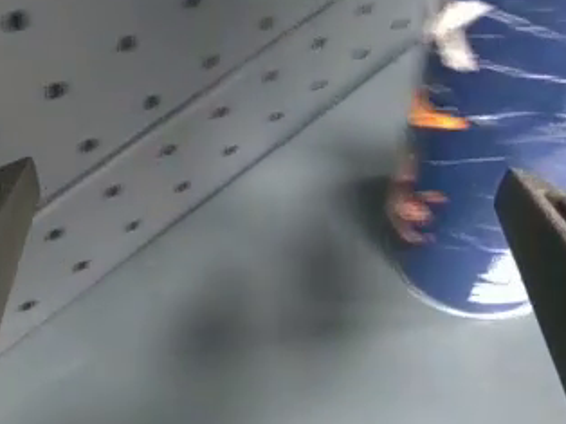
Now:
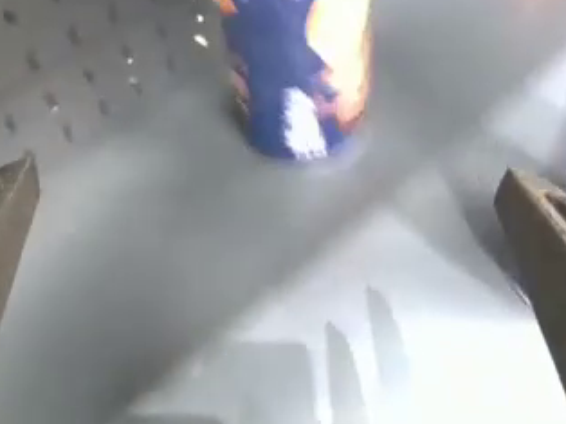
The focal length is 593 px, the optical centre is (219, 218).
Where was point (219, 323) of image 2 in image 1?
out of view
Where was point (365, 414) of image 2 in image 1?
out of view
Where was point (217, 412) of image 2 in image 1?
out of view
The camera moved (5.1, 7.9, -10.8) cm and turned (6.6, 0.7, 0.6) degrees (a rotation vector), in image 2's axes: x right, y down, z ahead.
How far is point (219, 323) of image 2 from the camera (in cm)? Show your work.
Match in image 1: out of view, so can't triangulate
Estimated depth ≈ 26.2 cm
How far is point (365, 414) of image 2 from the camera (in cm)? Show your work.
Match in image 1: out of view, so can't triangulate
Estimated depth ≈ 22.9 cm
